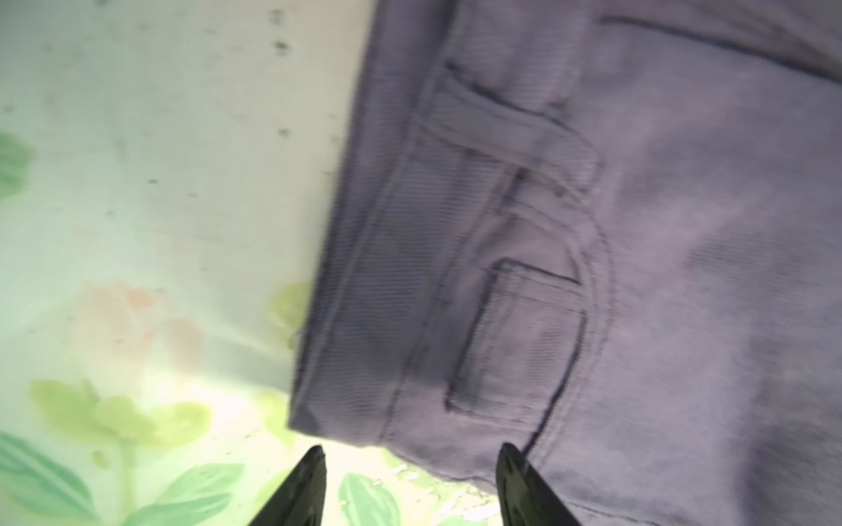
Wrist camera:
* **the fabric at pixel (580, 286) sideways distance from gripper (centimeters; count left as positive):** -5.9
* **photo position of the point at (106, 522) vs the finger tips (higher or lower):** lower
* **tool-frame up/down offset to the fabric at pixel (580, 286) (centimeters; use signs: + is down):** -4.3
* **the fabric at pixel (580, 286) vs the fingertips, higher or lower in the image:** higher
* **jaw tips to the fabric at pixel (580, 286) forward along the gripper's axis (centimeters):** 2.7
